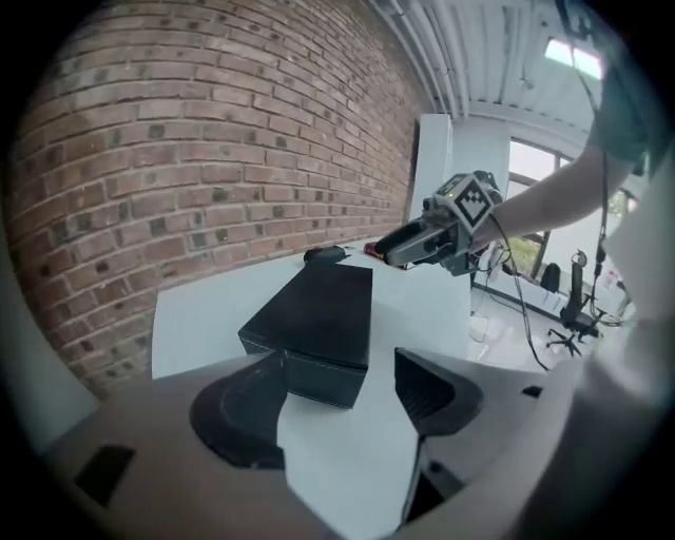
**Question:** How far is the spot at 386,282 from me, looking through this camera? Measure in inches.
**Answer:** Roughly 17.9 in.

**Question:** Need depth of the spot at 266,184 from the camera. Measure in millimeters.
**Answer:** Somewhere near 444 mm.

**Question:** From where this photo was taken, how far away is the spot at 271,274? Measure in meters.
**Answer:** About 0.448 m.

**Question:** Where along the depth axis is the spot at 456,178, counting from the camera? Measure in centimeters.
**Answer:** The depth is 19.9 cm.

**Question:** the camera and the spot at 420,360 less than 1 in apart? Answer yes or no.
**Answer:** No.

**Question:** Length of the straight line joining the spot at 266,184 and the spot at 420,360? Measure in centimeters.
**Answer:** About 56.6 cm, straight-line.

